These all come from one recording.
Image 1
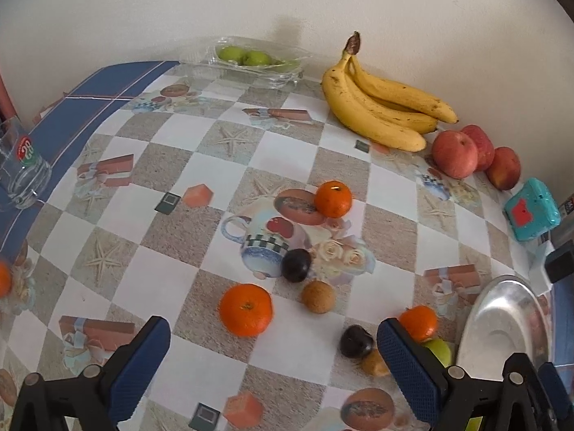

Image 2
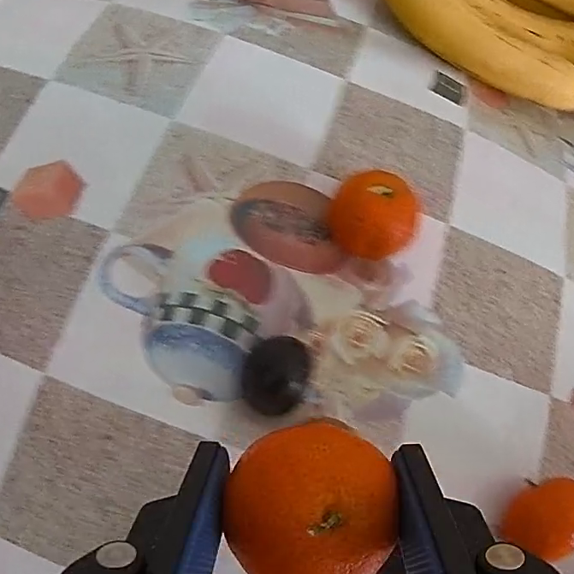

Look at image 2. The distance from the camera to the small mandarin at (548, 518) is 16.3 centimetres.
